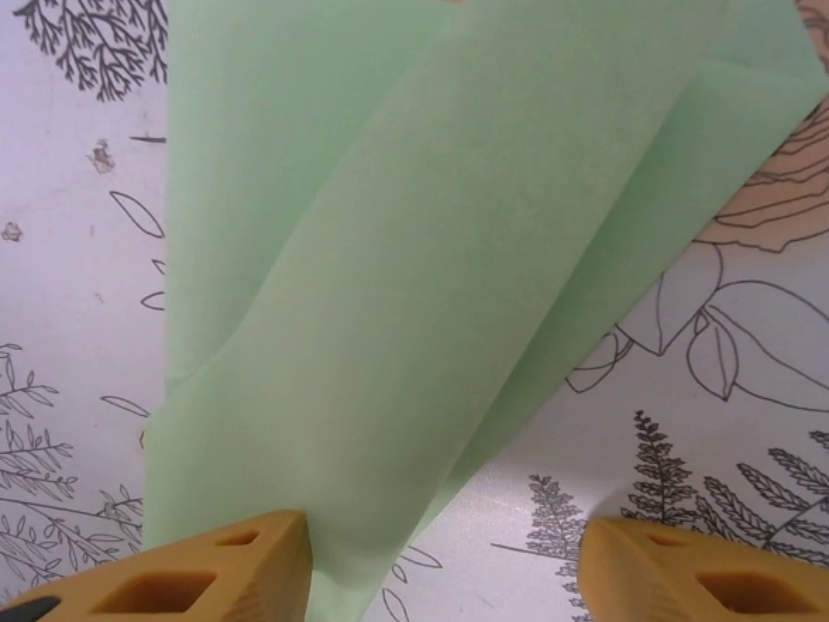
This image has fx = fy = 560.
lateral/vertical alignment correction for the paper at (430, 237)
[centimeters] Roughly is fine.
left 0 and up 5
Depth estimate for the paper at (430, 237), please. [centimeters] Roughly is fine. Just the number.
8
